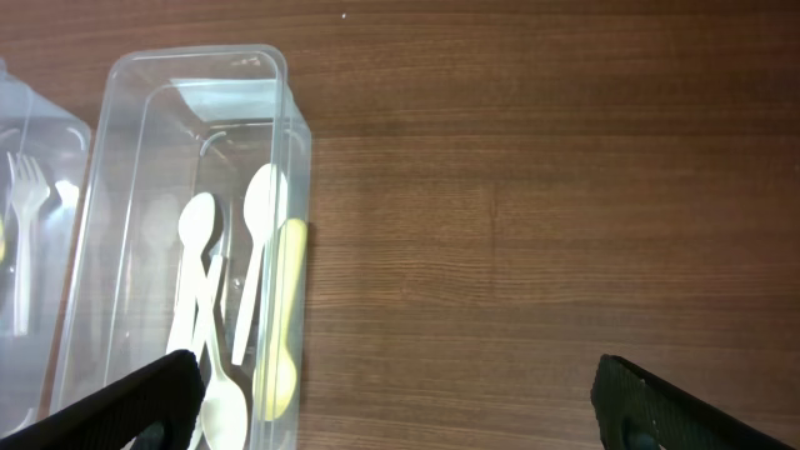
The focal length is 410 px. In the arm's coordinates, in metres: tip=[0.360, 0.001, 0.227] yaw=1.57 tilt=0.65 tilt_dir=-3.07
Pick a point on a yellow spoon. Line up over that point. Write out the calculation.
Yellow spoon: pixel (270, 404)
Going straight down, the gripper lands at: (414, 333)
Error right in the picture: about -0.105 m
Error up in the picture: about -0.052 m
Picture right, in the arm's axes = (cos(yaw), sin(yaw)) = (cos(1.57), sin(1.57)) = (0.001, 1.000)
Picture up, in the arm's axes = (-sin(yaw), cos(yaw)) = (-1.000, 0.001)
Move = error right * picture right + error up * picture up = -0.105 * (0.001, 1.000) + (-0.052) * (-1.000, 0.001) = (0.052, -0.105) m
Target = tip + move = (0.360, 0.001) + (0.052, -0.105) = (0.412, -0.104) m
Length of the move = sqrt(0.052^2 + (-0.105)^2) = 0.117 m
Lined up to begin with (within 0.02 m)? 0.117 >= 0.02, so no
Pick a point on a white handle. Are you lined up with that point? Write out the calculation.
White handle: pixel (238, 361)
Going straight down, the gripper lands at: (414, 333)
Error right in the picture: about -0.145 m
Error up in the picture: about -0.025 m
Picture right, in the arm's axes = (cos(yaw), sin(yaw)) = (cos(1.57), sin(1.57)) = (0.001, 1.000)
Picture up, in the arm's axes = (-sin(yaw), cos(yaw)) = (-1.000, 0.001)
Move = error right * picture right + error up * picture up = -0.145 * (0.001, 1.000) + (-0.025) * (-1.000, 0.001) = (0.025, -0.145) m
Target = tip + move = (0.360, 0.001) + (0.025, -0.145) = (0.385, -0.144) m
Length of the move = sqrt(0.025^2 + (-0.145)^2) = 0.147 m
Lined up (within 0.02 m)? 0.147 >= 0.02, so no
